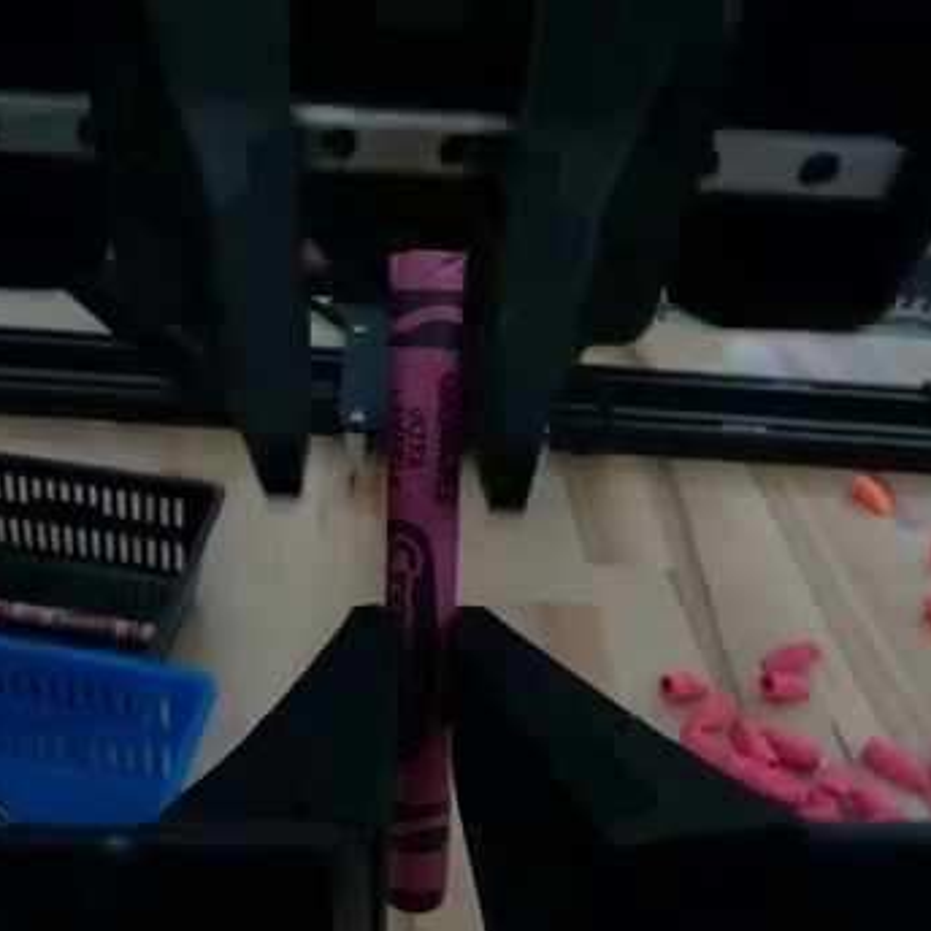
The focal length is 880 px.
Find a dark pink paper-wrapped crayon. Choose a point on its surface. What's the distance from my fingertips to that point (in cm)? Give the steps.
Where the fingertips would meet: at (428, 641), depth ≈ 10.9 cm
Dark pink paper-wrapped crayon: at (412, 585), depth ≈ 10.0 cm
Ahead = object depth - fingertip depth = 10.0 - 10.9 = -0.9 cm
Right of the fingertips ≈ -0.3 cm
Down from the fingertips ≈ -0.8 cm
Distance = sqrt(ahead^2 + right^2 + down^2) = sqrt((-0.9)^2 + (-0.3)^2 + (-0.8)^2) = 1.2 cm
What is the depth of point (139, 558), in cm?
41.8
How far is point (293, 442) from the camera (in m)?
0.090
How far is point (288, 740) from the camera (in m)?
0.071
